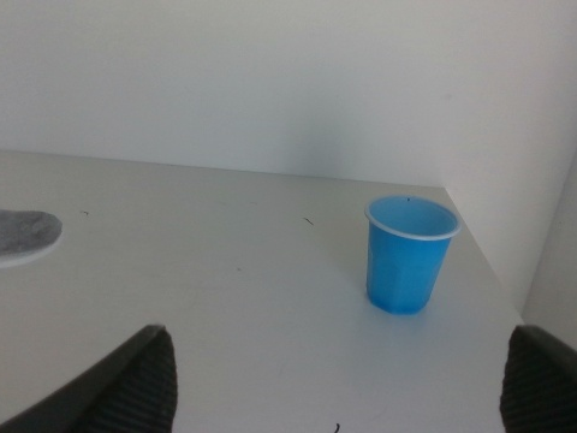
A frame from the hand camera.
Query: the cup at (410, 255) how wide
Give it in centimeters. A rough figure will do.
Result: approx. 6 centimeters
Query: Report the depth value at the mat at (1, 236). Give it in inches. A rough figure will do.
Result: approx. 18 inches
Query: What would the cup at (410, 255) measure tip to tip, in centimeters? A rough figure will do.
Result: approx. 9 centimeters
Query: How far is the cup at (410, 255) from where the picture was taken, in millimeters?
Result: approx. 383 millimeters
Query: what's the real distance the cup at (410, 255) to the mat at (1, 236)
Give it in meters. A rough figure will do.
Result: approx. 0.34 meters
